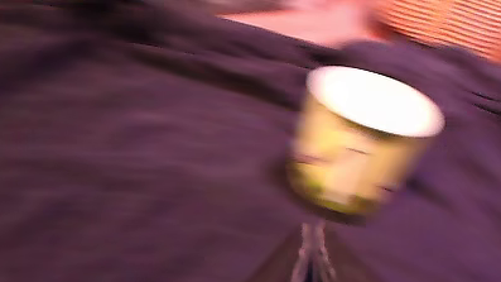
Prompt: Determine the physical width of the cup at column 367, row 124.
Response: roughly 3.3 inches

Prompt: What's the distance to the cup at column 367, row 124 from the camera position?
Response: roughly 14.4 inches

